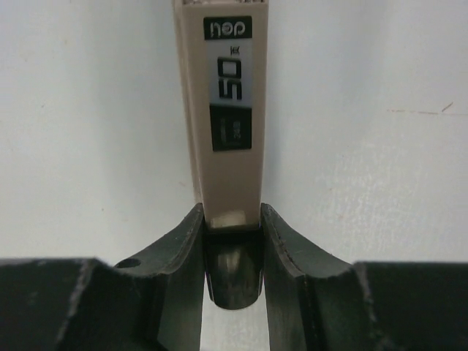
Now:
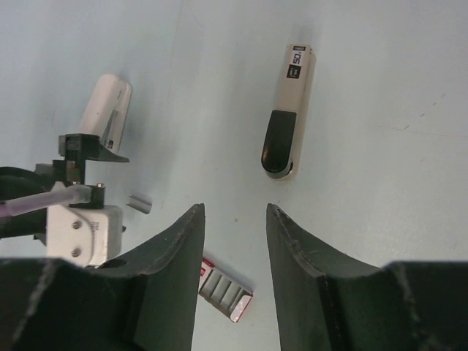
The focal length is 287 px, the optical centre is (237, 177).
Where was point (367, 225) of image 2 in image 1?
hidden
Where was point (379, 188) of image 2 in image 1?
[403, 220]
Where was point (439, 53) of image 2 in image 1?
out of view
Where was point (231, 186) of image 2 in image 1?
hidden
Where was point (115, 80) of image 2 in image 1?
out of view
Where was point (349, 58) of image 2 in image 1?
out of view
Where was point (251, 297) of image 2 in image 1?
out of view
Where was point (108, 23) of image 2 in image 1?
out of view
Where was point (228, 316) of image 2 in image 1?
out of view
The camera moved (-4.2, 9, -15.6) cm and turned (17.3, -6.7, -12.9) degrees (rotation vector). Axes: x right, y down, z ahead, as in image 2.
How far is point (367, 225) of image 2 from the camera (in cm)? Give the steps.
Match in image 1: hidden, so can't triangulate
Depth ≈ 30.4 cm
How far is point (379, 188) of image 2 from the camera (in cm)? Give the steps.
Match in image 1: (403, 220)
Lens distortion: small
Without the rotation = (403, 220) rotated by (-17.3, 6.7, 12.9) degrees = (449, 374)
Disparity in y = 374 - 188 = 186 px
Pixels from centre = 374 - 177 = 197 px
Depth = (focal length · move down - pixels from centre · move ahead) / disparity = (287 · 9 - 197 · (-15.6)) / 186 = (2583 - (-3073.2)) / 186 = 5656.2 / 186 = 30.4 cm
